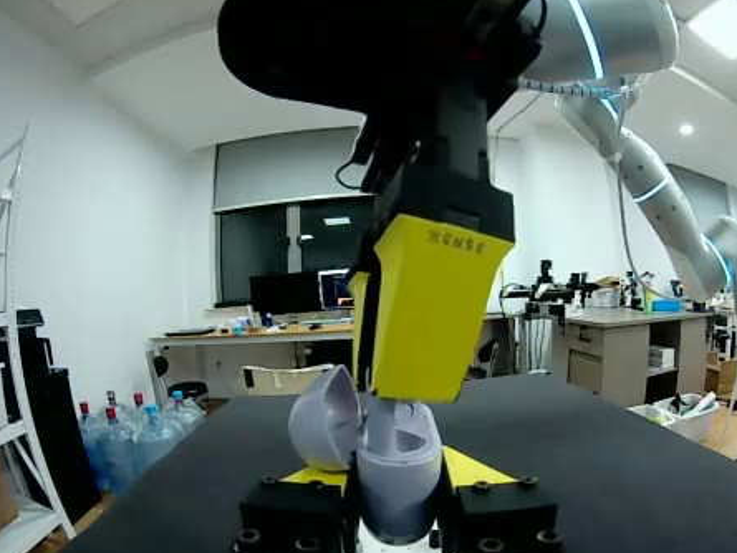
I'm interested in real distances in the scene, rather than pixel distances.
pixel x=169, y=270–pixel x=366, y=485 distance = 3.15 metres
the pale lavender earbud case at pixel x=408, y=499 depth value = 0.08 metres
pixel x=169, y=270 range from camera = 2.71 metres
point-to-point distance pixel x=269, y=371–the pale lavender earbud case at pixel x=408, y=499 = 1.48 metres
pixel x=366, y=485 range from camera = 0.09 metres
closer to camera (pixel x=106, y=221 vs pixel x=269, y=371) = pixel x=269, y=371
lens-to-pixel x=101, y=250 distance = 1.85 metres
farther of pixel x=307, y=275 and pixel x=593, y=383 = pixel x=307, y=275
